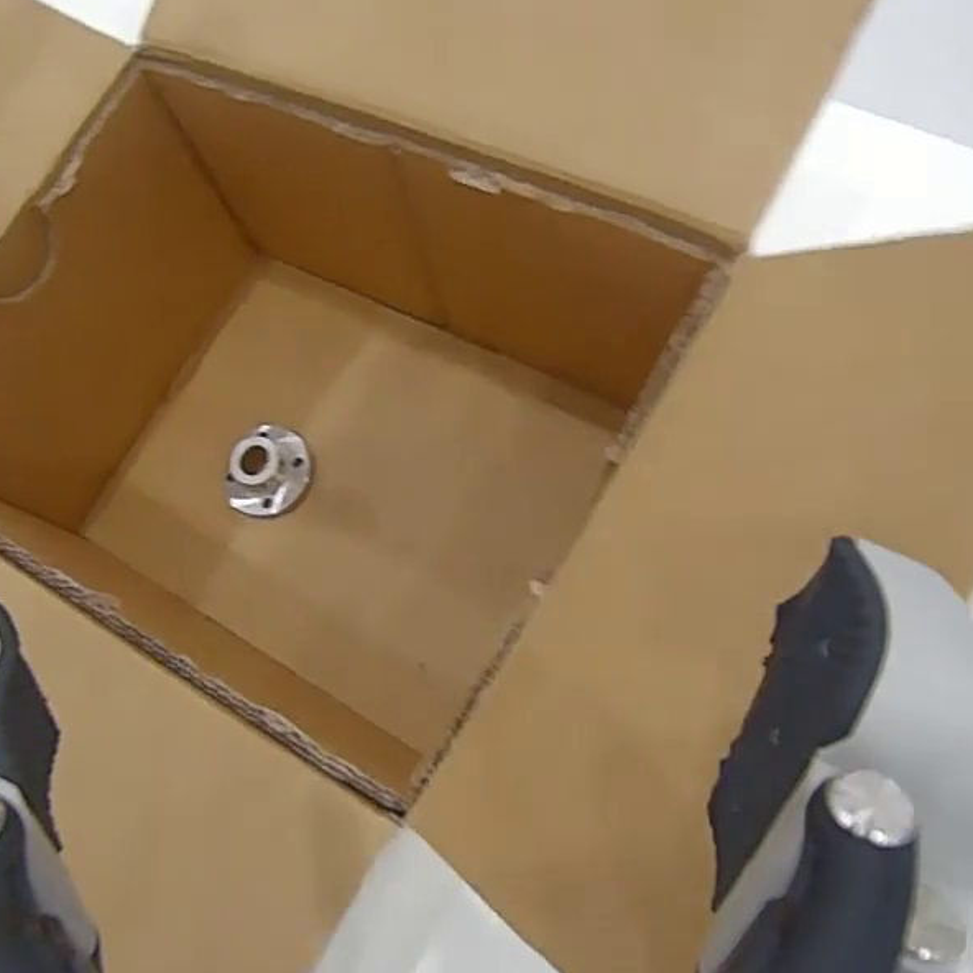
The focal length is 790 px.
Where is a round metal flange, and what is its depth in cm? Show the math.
Pixel: (267, 467)
Endpoints: (269, 424), (269, 516)
Apparent size = 516 − 424 = 92 px
True size ≈ 5.3 cm
Depth = focal length × true size ÷ apparent size = 790 × 5.3 ÷ 92 = 45.5 cm
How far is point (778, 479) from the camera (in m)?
0.221
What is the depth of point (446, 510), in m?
0.439
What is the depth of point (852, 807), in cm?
7.6
